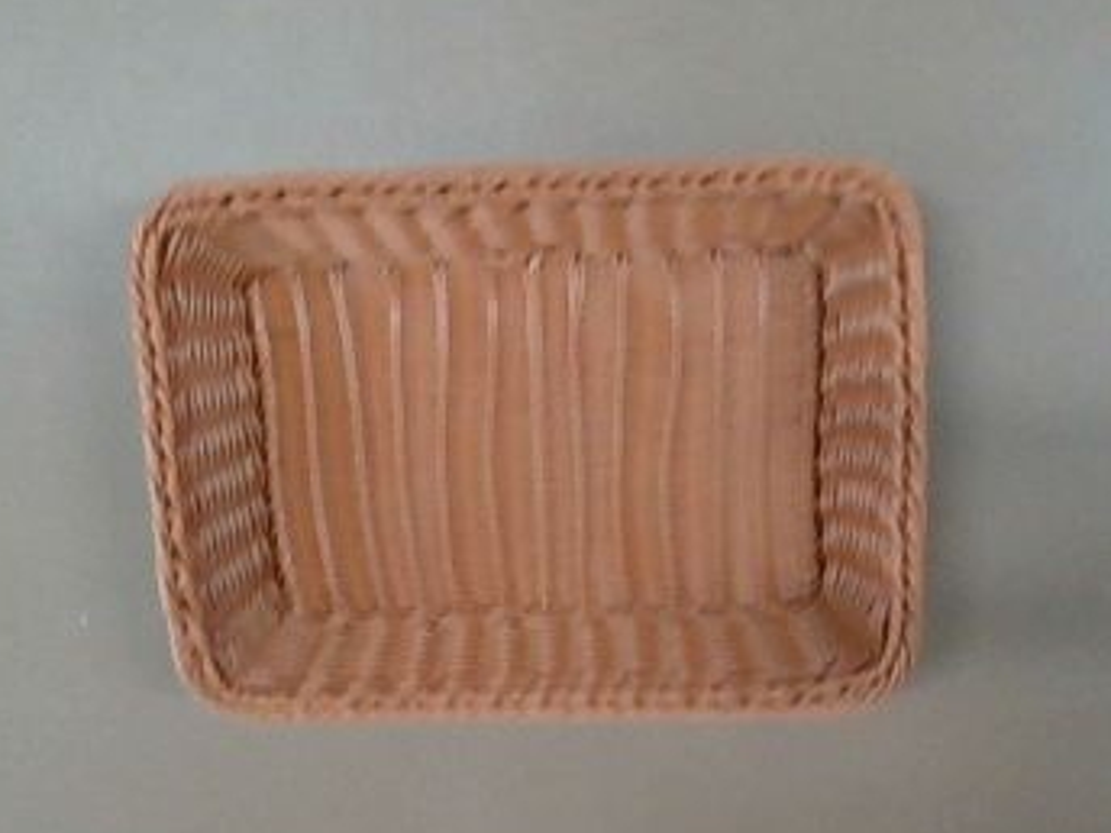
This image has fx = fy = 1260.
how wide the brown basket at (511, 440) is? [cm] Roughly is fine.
About 24 cm.
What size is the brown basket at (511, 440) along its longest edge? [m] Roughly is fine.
About 0.34 m.
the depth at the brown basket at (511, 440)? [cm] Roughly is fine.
About 61 cm.
